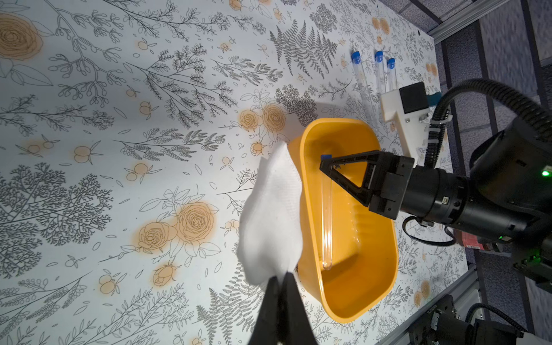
[request] Vertically, in the tool's frame, how far is it from the tool tip's line to the white cloth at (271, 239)? Give it in centimetres. Roughly is fine.
[reply] Up by 2 centimetres
[request] What distance is the smooth yellow plastic tray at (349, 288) from the robot's fingertips?
1: 25 centimetres
2: 43 centimetres
3: 72 centimetres
[reply] 1
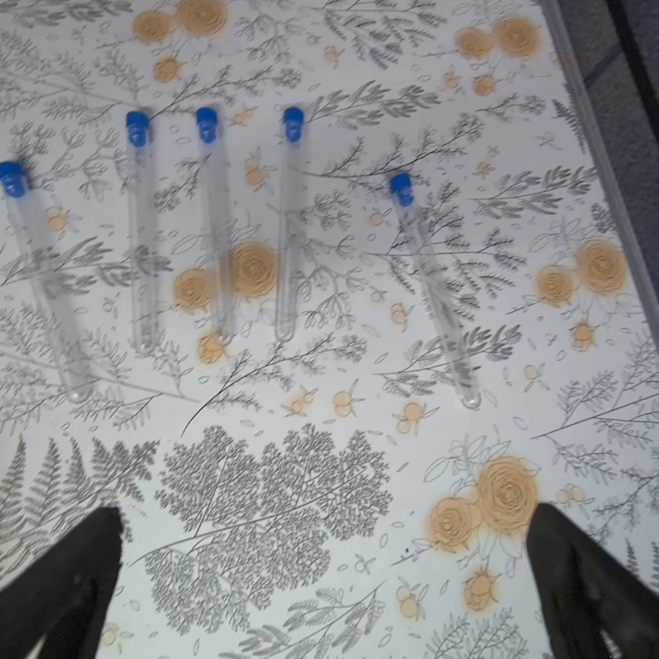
[request] Vertically, in the tool's frame, how far is it from the tool tip's line to the blue tube cap at (208, 116)?
1: up by 6 centimetres
2: down by 6 centimetres
[reply] 1
[request] What distance is the test tube at (408, 211) from the robot's fingertips?
1: 18 centimetres
2: 12 centimetres
3: 25 centimetres
4: 35 centimetres
[reply] 3
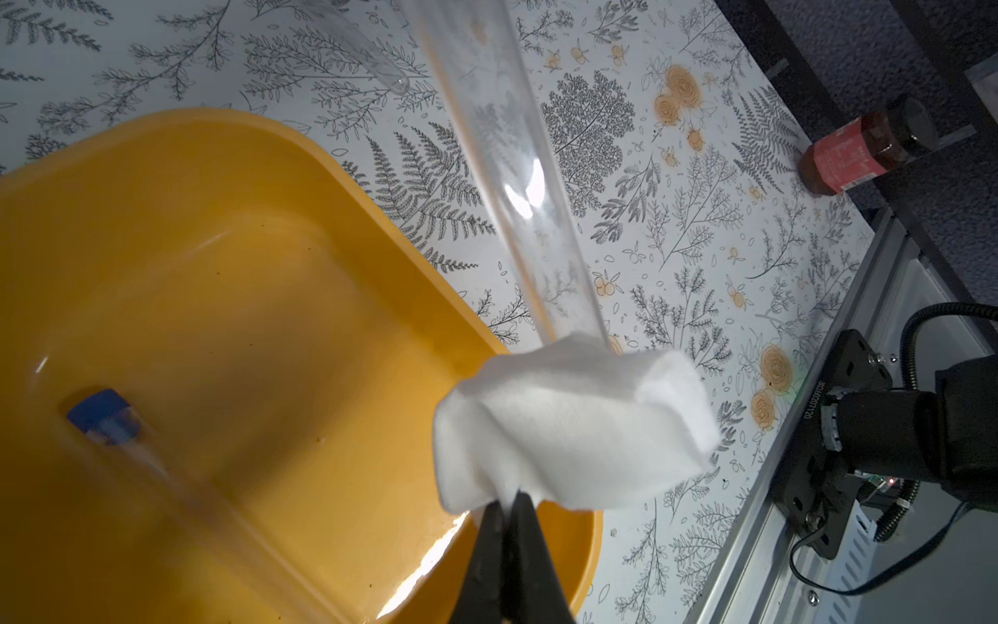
[request] Vertically, in the tool's frame, how far is it from the tool tip's line to the yellow tray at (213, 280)?
1: up by 2 centimetres
2: down by 2 centimetres
[reply] 1
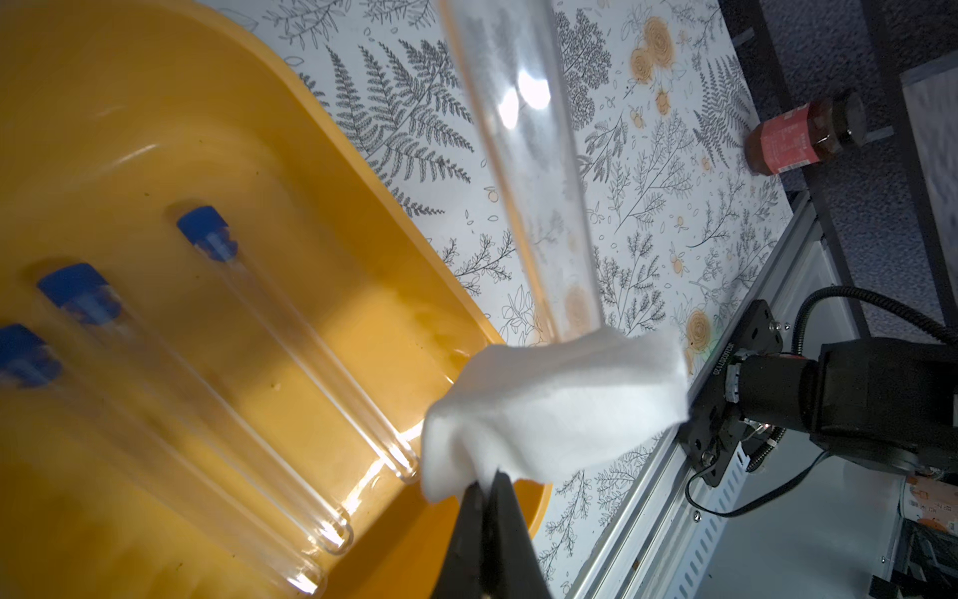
[request] Vertically, in the tool's frame, how far is it from the tool tip's line to the yellow tray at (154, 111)?
1: up by 9 centimetres
2: down by 9 centimetres
[reply] 1
